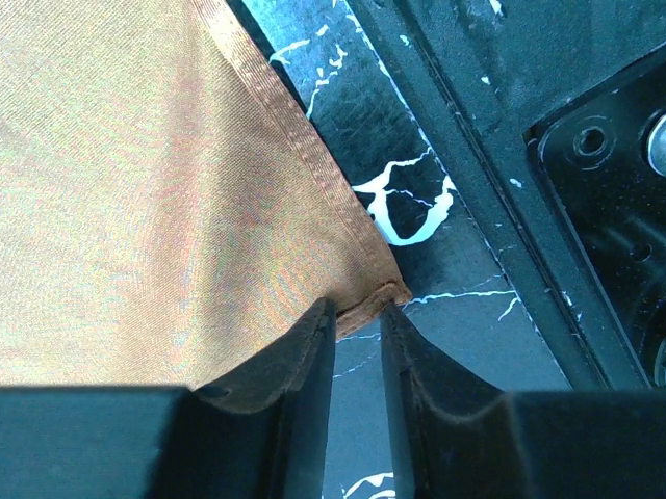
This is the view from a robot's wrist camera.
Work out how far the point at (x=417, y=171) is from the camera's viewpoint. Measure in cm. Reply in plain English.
The point at (x=417, y=171) lies at roughly 12.9 centimetres from the camera.
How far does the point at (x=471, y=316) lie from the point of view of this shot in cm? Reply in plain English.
The range from the camera to the point at (x=471, y=316) is 14.9 centimetres.
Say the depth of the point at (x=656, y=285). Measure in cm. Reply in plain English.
From the viewpoint of this photo, the point at (x=656, y=285) is 13.6 centimetres away.
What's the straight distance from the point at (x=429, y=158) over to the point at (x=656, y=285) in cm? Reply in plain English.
The Euclidean distance from the point at (x=429, y=158) to the point at (x=656, y=285) measures 8.5 centimetres.
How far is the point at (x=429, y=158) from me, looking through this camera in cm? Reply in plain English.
The point at (x=429, y=158) lies at roughly 12.8 centimetres from the camera.
